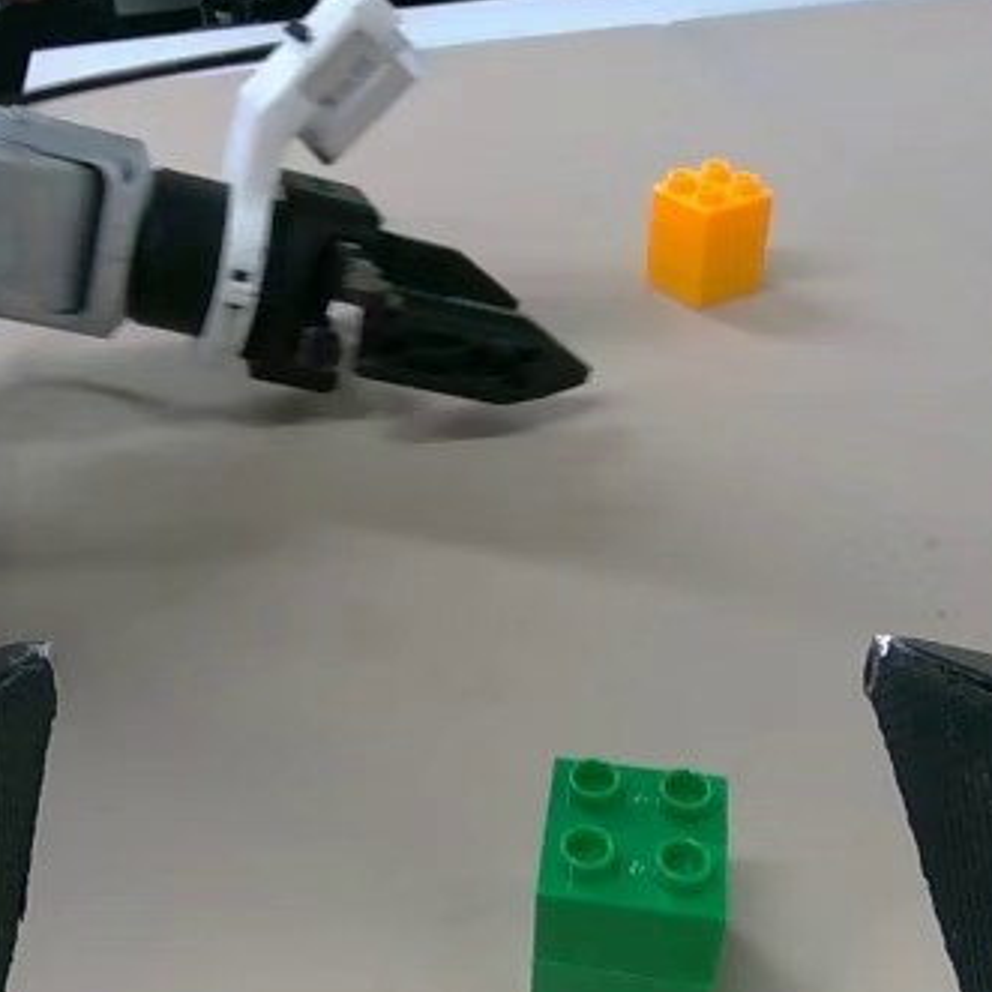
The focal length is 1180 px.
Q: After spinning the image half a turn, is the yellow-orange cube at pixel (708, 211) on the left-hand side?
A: yes
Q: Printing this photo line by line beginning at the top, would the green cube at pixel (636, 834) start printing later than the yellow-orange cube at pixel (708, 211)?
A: yes
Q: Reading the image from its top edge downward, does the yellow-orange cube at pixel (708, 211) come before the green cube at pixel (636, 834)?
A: yes
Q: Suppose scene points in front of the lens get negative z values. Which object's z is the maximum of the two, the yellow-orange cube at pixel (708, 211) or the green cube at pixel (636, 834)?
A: the green cube
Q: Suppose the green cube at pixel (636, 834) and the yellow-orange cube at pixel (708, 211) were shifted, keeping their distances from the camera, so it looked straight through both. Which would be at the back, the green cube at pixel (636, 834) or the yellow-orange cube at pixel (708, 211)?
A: the yellow-orange cube
